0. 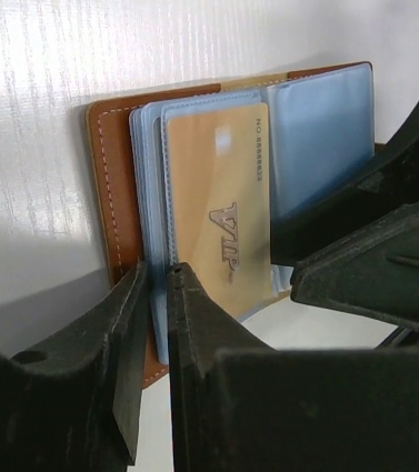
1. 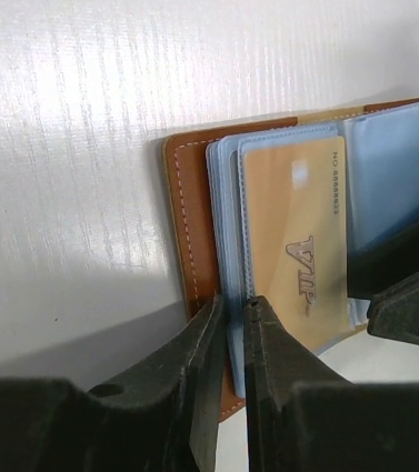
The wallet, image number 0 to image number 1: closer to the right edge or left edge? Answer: right edge
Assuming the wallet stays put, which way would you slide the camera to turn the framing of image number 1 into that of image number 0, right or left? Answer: right
